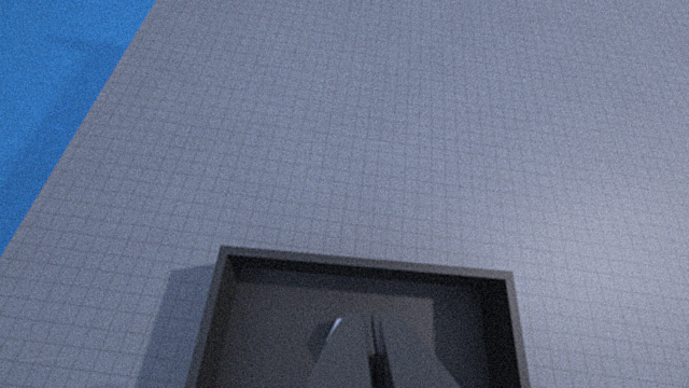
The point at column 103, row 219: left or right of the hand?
left

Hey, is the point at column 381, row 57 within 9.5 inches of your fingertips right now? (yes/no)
No.

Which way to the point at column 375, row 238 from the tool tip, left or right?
right

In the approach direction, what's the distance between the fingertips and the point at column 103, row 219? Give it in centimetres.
14.5

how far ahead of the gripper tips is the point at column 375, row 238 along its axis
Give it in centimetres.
14.7

